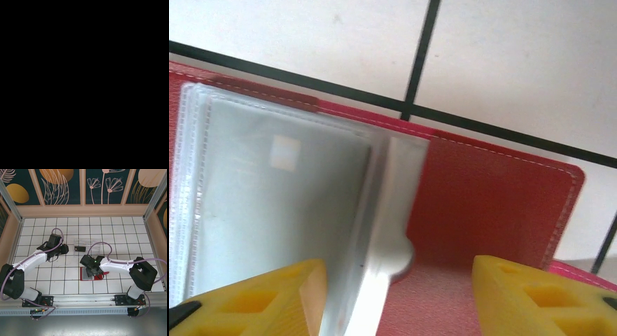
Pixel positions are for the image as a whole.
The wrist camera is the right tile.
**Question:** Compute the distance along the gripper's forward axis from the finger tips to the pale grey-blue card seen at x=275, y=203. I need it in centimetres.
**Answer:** 1.2 centimetres

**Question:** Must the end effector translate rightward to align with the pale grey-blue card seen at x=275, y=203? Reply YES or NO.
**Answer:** NO

